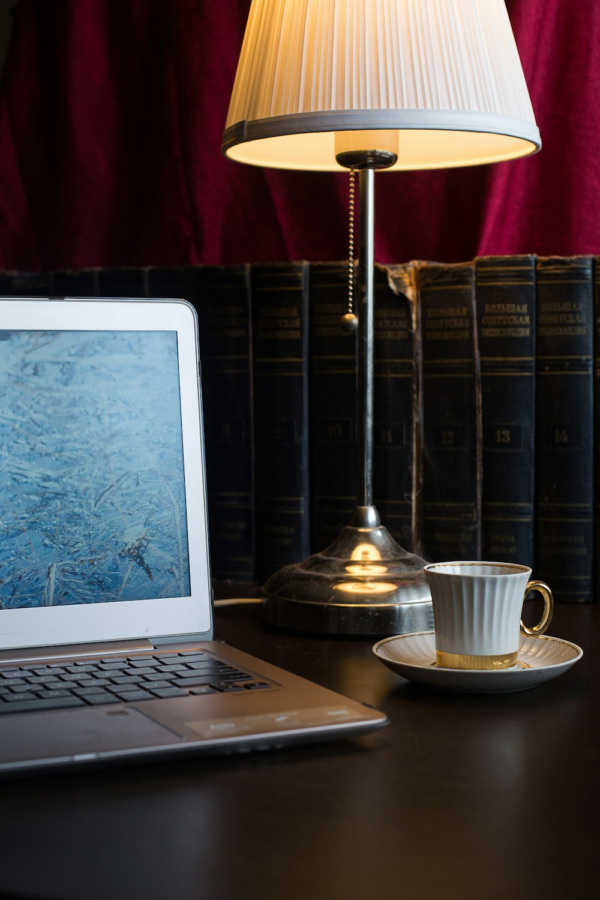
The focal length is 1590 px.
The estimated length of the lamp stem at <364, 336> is 248 mm.
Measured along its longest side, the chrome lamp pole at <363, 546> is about 346 mm.
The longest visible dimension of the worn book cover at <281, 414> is 248 mm.
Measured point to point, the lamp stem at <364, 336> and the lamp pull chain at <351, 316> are 41 mm apart.
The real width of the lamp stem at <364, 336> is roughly 10 mm.
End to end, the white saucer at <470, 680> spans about 120 mm.
